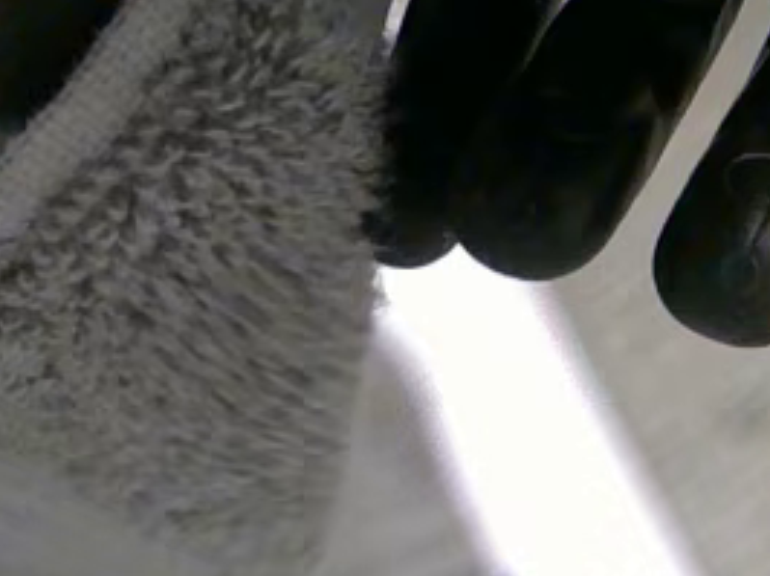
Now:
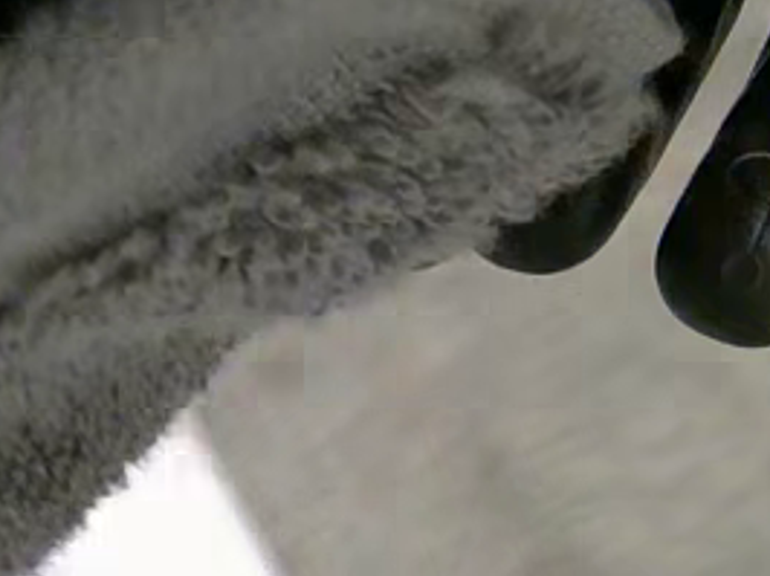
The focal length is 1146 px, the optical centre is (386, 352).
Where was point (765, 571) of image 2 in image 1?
out of view
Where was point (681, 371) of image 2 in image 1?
out of view
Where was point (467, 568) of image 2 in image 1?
out of view
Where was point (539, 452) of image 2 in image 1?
out of view
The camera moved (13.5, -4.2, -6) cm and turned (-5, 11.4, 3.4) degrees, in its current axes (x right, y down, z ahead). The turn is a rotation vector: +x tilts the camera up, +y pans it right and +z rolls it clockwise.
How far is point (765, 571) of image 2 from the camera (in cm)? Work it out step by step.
In image 1: out of view, so can't triangulate
Depth by eye: about 61.7 cm
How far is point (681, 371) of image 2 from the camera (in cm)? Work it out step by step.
In image 1: out of view, so can't triangulate
Depth by eye: about 62.1 cm
